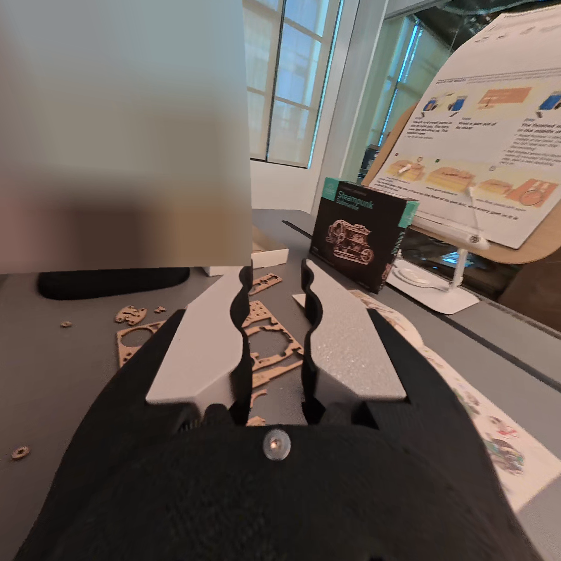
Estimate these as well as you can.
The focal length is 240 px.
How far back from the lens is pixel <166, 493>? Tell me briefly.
The camera is separated from pixel <166, 493> by 4.3 cm.
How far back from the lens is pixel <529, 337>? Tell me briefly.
The camera is separated from pixel <529, 337> by 40.1 cm.
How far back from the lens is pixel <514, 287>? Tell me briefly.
The camera is separated from pixel <514, 287> by 208.9 cm.
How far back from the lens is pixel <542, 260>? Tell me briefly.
The camera is separated from pixel <542, 260> by 193.6 cm.
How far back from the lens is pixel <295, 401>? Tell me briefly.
The camera is separated from pixel <295, 401> by 22.9 cm.
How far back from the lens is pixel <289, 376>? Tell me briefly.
The camera is separated from pixel <289, 376> by 25.2 cm.
